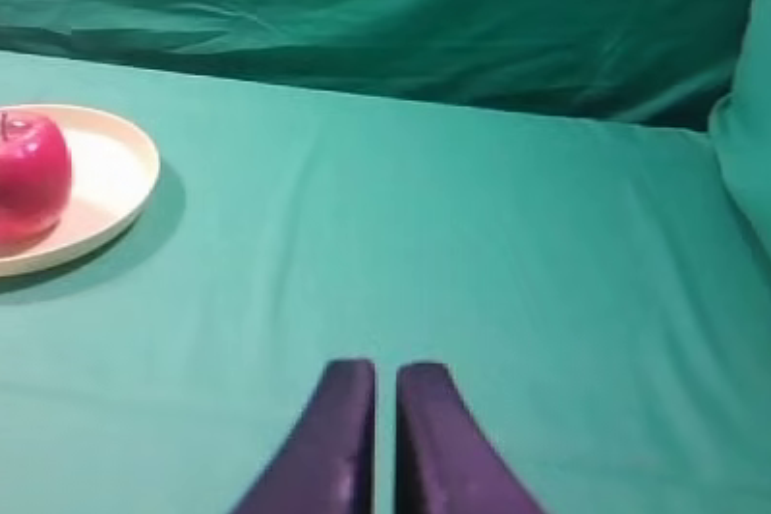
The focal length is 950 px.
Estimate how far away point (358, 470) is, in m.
0.091
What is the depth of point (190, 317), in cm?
56.2
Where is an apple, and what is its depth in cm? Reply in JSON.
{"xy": [4, 157], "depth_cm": 57.4}
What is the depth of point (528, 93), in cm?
82.1
